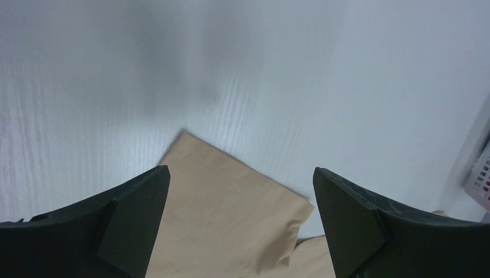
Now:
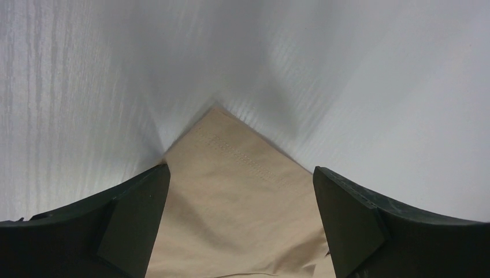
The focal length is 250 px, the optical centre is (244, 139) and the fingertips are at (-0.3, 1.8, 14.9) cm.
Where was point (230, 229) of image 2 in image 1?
[209, 230]
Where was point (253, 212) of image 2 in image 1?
[227, 214]
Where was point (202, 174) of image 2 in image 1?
[181, 184]
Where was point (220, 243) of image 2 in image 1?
[201, 243]
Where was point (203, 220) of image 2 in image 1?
[185, 224]
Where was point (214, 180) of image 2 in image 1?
[191, 189]
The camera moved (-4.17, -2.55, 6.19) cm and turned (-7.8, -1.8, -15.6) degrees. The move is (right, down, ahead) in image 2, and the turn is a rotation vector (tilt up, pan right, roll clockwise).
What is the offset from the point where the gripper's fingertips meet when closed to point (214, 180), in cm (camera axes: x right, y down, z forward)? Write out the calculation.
Match in image 1: (191, 189)
Lens distortion: small
Without the rotation = (191, 189) rotated by (7.8, 1.8, 15.6) degrees = (193, 140)
Shift in y = 140 − 180 = -40 px
Pixels from centre = 140 − 139 = 1 px
Depth = (focal length × move down − pixels from centre × move ahead) / shift = (250 × (-2.55) − 1 × 6.19) / (-40) = (-637.5 − 6.19) / (-40) = -643.69 / (-40) = 16.1 cm
Right of the camera = (x − centre x) × depth / focal length = (214 − 244) × 16.1 / 250 = -1.9 cm
Down from the camera = (y − centre y) × depth / focal length = (180 − 139) × 16.1 / 250 = 2.6 cm
Offset = (right, down, depth) − fingertips = (-1.9, 2.6, 16.1) − (-0.3, 1.8, 14.9) = (-1.6, 0.8, 1.2) cm
Between the fingers? maybe
